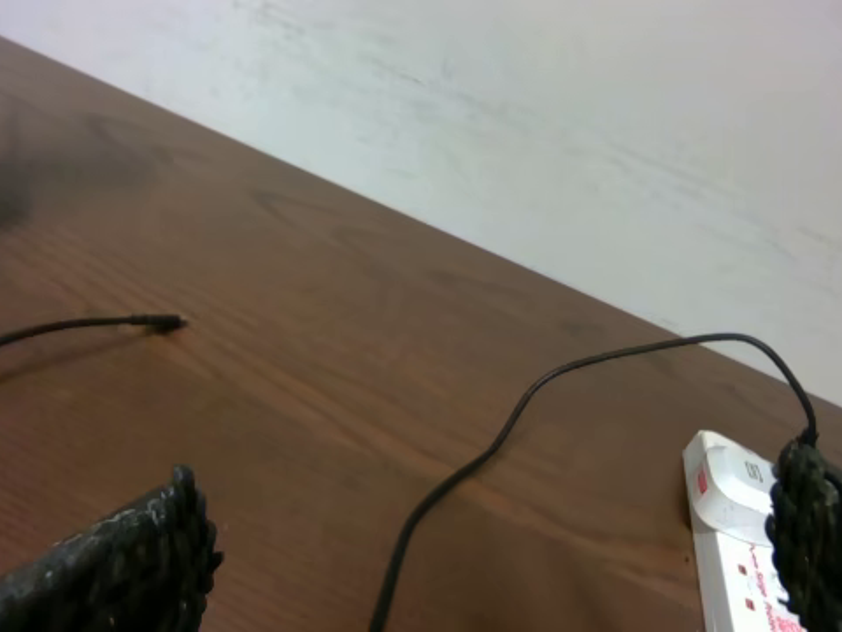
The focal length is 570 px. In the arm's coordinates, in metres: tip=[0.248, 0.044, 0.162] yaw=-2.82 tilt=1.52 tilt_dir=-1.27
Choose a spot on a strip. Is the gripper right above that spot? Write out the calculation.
Strip: at (732, 509)
Going straight down, the gripper lands: below the image
Error right in the image ≈ 0.194 m
Error up in the image ≈ 0.167 m
Image right, in the arm's axes = (cos(yaw), sin(yaw)) = (cos(-2.82), sin(-2.82)) = (-0.949, -0.316)
Image up, in the arm's axes = (-sin(yaw), cos(yaw)) = (0.316, -0.949)
Move = error right · image right + error up · image up = 0.194 · (-0.949, -0.316) + 0.167 · (0.316, -0.949) = (-0.131, -0.220) m
Target = tip + move = (0.248, 0.044) + (-0.131, -0.220) = (0.117, -0.176) m
Length of the move = √((-0.131)² + (-0.220)²) = 0.256 m
Lined up (within 0.02 m)? 0.256 ≥ 0.02, so no
